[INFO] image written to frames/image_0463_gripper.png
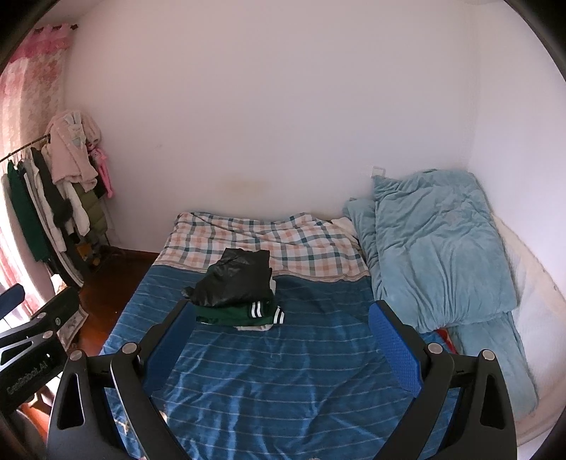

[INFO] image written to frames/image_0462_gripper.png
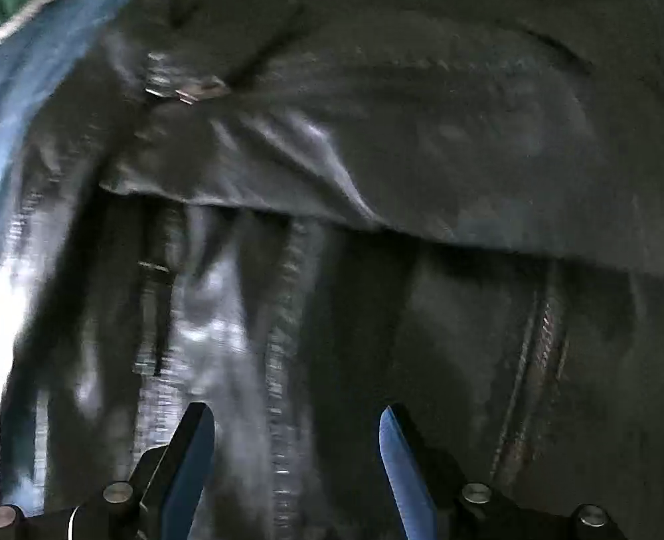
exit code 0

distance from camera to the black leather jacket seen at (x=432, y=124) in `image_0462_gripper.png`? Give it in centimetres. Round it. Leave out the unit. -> 16
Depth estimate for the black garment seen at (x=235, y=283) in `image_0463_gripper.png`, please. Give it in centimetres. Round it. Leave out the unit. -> 83
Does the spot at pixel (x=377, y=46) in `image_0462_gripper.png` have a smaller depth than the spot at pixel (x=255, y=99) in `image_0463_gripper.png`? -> yes
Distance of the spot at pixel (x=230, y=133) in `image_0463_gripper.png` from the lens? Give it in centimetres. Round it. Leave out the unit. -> 123
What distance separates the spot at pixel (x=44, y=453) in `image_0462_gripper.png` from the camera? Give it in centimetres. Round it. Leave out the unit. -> 22
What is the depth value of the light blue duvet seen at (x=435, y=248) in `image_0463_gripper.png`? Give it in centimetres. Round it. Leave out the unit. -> 100
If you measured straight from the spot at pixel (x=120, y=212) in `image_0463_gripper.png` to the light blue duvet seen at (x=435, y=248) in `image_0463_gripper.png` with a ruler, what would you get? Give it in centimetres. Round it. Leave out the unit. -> 242
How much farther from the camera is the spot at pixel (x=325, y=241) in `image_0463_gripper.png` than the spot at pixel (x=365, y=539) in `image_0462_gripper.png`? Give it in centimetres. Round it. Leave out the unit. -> 120
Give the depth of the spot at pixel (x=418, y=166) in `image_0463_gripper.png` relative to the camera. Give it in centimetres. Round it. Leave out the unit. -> 133
